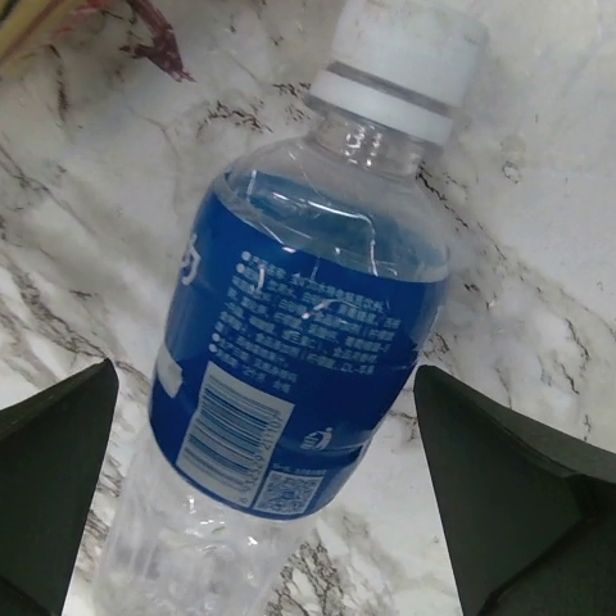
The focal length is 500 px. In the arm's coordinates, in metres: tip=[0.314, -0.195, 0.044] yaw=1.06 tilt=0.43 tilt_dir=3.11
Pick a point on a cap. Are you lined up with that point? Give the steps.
Cap: at (404, 54)
Where the gripper would land: (265, 378)
Error right in the picture ≈ 0.031 m
Error up in the picture ≈ 0.085 m
Picture right, in the arm's axes = (cos(yaw), sin(yaw)) = (cos(1.06), sin(1.06)) = (0.489, 0.872)
Picture up, in the arm's axes = (-sin(yaw), cos(yaw)) = (-0.872, 0.489)
Move = error right * picture right + error up * picture up = 0.031 * (0.489, 0.872) + 0.085 * (-0.872, 0.489) = (-0.059, 0.069) m
Target = tip + move = (0.314, -0.195) + (-0.059, 0.069) = (0.255, -0.126) m
Distance to move = sqrt((-0.059)^2 + 0.069^2) = 0.091 m
Lined up (within 0.02 m)? 0.091 >= 0.02, so no
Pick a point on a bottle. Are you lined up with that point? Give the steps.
Bottle: at (313, 276)
Where the gripper would land: (265, 378)
Error right in the picture ≈ 0.018 m
Error up in the picture ≈ 0.047 m
Picture right, in the arm's axes = (cos(yaw), sin(yaw)) = (cos(1.06), sin(1.06)) = (0.489, 0.872)
Picture up, in the arm's axes = (-sin(yaw), cos(yaw)) = (-0.872, 0.489)
Move = error right * picture right + error up * picture up = 0.018 * (0.489, 0.872) + 0.047 * (-0.872, 0.489) = (-0.032, 0.039) m
Target = tip + move = (0.314, -0.195) + (-0.032, 0.039) = (0.282, -0.156) m
Distance to move = sqrt((-0.032)^2 + 0.039^2) = 0.050 m
Lined up (within 0.02 m)? 0.050 >= 0.02, so no
